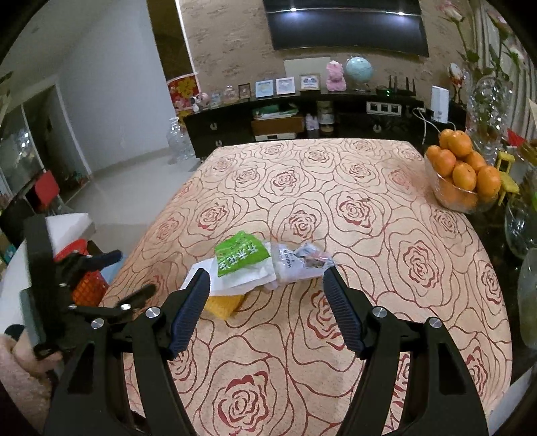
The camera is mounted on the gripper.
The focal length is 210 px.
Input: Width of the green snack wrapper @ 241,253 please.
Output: ~0.055m
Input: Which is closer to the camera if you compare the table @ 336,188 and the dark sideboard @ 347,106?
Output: the table
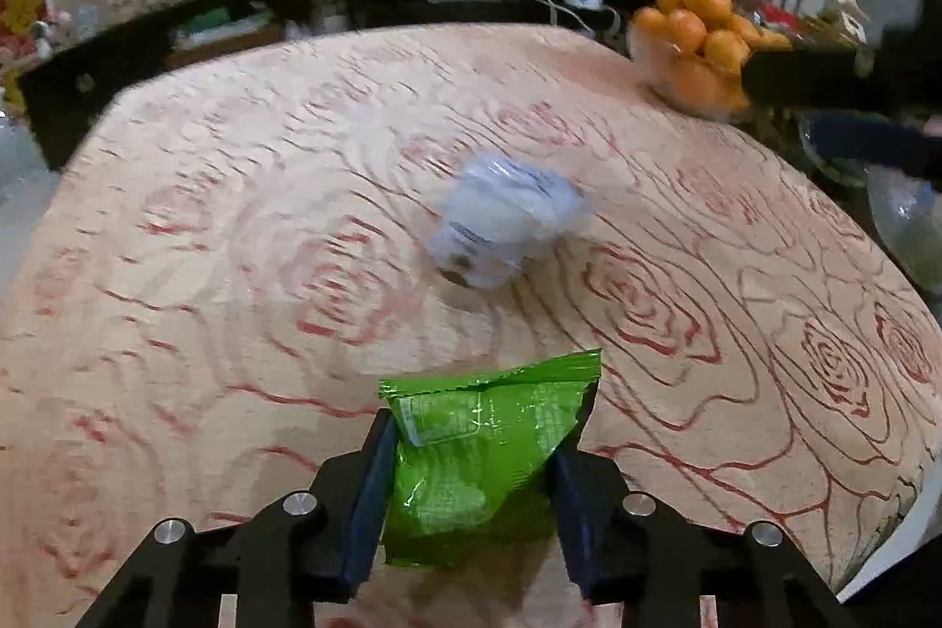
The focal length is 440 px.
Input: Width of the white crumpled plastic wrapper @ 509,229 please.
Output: ~0.063m
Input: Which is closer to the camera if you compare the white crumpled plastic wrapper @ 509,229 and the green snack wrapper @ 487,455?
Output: the green snack wrapper
